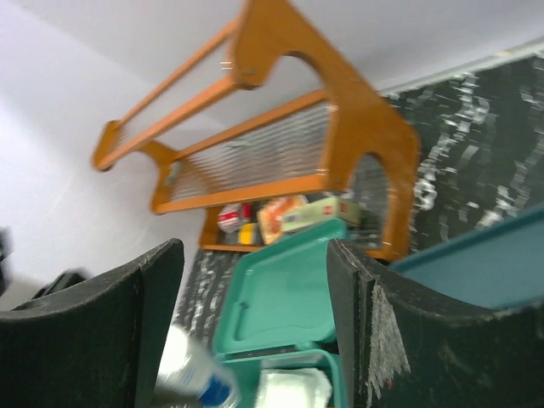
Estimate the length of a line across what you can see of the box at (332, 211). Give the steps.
Real span: about 12.2 cm
Opposite edges: (282, 217), (360, 209)
Span in the image = sqrt((360 - 282)^2 + (217 - 209)^2) = 78 px
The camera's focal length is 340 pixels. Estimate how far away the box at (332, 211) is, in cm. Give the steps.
Depth = focal length * real span / span in the image = 340 * 12.2 / 78 = 53.2 cm
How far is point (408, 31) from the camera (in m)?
0.458
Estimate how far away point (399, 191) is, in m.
0.426
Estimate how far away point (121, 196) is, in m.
0.763
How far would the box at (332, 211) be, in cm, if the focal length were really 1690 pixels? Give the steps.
Depth = focal length * real span / span in the image = 1690 * 12.2 / 78 = 264.3 cm
